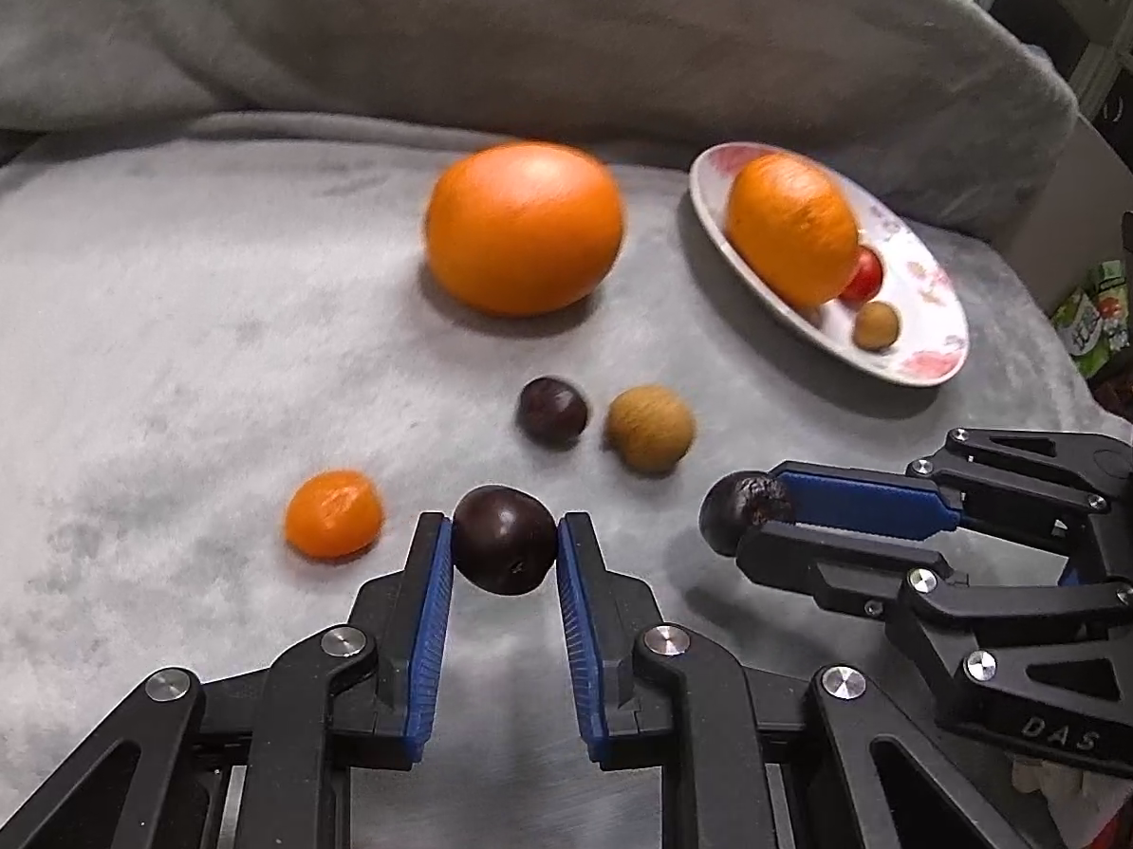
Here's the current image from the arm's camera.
Suppose a gap were cut just big enough for the dark round fruit at (503,530) to drop through. Could the small orange fruit at (524,227) be dropped through it? Answer: No.
Is this statement true or false: the small orange fruit at (524,227) is larger than the dark round fruit at (503,530) in real life? Answer: True.
To make 'the small orange fruit at (524,227) is ___ the camera than the dark round fruit at (503,530)' true, which would you put in the blank, farther from or closer to? Answer: Farther from.
If the small orange fruit at (524,227) were picked up and set down right beside the dark round fruit at (503,530), would it have moved mostly toward the camera or away from the camera? Answer: Toward the camera.
